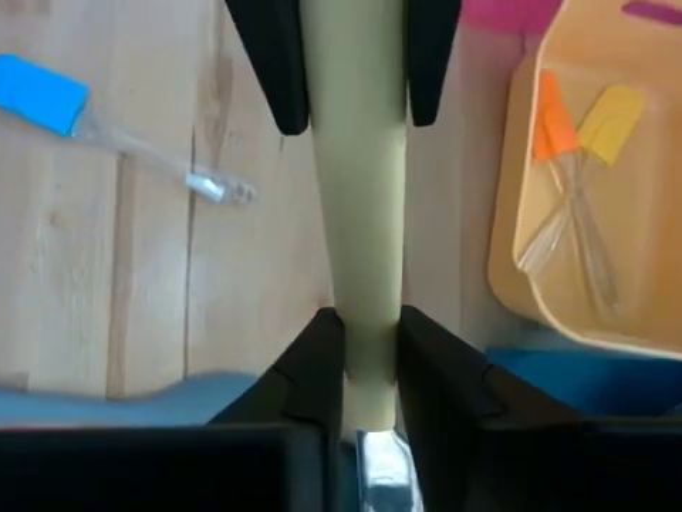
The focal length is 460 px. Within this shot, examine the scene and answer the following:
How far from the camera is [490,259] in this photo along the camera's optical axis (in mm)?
305

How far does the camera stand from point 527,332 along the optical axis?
315mm

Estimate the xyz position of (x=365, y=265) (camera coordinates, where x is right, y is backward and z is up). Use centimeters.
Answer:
(0.5, -9.2, -0.2)

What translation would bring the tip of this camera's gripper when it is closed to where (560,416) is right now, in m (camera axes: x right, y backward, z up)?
(0.021, 0.048, -0.003)

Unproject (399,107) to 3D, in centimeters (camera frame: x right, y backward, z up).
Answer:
(1.0, -8.2, 2.6)

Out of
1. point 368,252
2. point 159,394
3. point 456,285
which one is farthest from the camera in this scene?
point 456,285

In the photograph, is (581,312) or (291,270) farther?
(581,312)

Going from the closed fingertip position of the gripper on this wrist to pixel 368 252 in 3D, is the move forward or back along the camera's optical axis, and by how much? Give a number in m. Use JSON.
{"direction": "back", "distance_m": 0.019}

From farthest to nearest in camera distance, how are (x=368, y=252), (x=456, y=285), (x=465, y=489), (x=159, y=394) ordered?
(x=456, y=285) > (x=159, y=394) > (x=368, y=252) > (x=465, y=489)

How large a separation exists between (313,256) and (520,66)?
183mm

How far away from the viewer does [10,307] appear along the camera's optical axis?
262mm

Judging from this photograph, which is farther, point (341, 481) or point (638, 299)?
point (638, 299)

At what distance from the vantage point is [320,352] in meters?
0.080

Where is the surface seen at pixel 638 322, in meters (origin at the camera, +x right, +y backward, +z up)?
(0.201, -0.315, -0.045)

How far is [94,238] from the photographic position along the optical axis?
0.893 ft

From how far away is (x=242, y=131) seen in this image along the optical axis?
292 millimetres

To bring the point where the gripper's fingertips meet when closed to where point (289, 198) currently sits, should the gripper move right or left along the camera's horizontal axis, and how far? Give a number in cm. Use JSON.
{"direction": "left", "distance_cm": 4.1}

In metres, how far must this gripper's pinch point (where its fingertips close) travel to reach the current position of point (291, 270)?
0.186

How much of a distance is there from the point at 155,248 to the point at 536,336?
0.833ft

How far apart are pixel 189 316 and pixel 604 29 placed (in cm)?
31.3

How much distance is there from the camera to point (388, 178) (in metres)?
0.086

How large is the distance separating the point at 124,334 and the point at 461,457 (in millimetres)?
252

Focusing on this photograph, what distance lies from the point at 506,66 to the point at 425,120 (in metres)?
0.286

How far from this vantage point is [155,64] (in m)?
0.285

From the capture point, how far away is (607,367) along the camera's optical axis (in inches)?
12.49

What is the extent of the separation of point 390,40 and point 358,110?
0.039 ft

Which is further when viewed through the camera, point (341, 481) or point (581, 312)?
point (581, 312)
